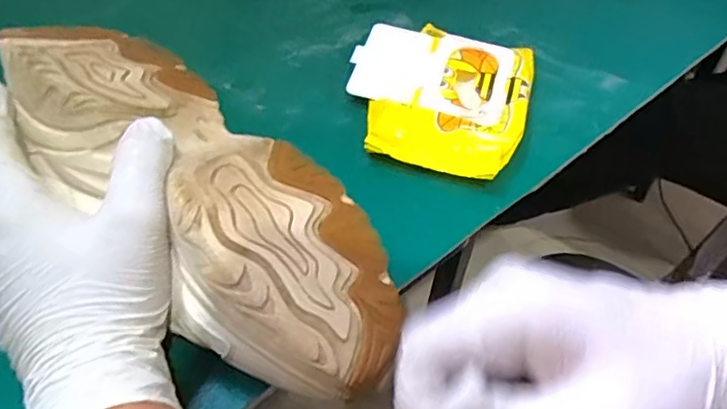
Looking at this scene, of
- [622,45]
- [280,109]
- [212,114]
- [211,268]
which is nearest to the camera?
[211,268]

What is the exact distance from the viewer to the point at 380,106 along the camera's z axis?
439 millimetres

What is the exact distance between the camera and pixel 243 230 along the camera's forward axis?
0.26 metres

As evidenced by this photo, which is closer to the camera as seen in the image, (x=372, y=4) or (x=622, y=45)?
(x=372, y=4)

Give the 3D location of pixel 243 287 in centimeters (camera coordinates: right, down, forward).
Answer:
(-5.0, 3.4, 24.3)

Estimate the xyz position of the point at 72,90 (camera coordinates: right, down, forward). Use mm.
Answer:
(-137, -54, 276)

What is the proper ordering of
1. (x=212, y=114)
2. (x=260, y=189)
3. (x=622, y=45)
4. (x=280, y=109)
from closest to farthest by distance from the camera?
(x=260, y=189) < (x=212, y=114) < (x=280, y=109) < (x=622, y=45)

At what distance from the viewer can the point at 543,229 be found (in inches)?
52.73

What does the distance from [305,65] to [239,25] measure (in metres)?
0.09

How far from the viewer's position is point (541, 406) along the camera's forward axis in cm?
21.1

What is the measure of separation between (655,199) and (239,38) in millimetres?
1249

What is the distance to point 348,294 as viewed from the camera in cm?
28.0

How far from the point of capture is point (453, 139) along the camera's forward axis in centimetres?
42.0

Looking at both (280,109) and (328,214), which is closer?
(328,214)

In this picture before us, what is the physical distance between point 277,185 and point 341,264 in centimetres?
5.2

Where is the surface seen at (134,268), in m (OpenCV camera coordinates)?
(-0.097, 0.027, 0.248)

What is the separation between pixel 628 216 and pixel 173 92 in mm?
1364

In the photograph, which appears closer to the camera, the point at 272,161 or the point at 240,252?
the point at 240,252

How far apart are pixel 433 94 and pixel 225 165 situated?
0.708ft

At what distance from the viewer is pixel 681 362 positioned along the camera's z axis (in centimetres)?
21.0

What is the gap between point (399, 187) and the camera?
0.41 m

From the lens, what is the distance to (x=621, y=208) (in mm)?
1451

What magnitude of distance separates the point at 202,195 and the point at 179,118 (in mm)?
65
